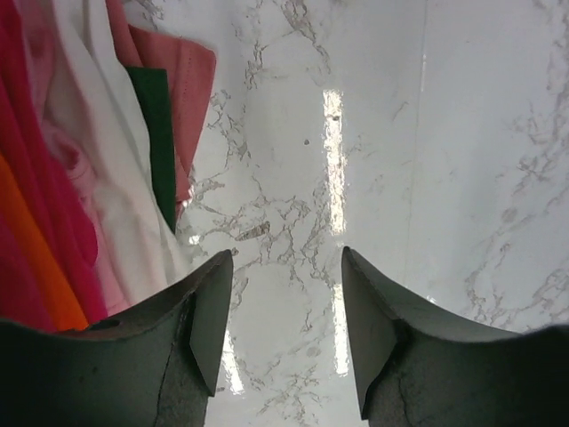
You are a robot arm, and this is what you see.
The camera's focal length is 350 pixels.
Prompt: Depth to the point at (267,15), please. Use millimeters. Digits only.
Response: 181

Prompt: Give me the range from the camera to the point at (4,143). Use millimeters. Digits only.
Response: 123

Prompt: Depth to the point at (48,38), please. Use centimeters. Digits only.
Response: 13.3

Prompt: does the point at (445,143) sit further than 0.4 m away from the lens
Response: No

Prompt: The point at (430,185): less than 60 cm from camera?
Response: Yes

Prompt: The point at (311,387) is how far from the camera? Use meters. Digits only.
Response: 0.329

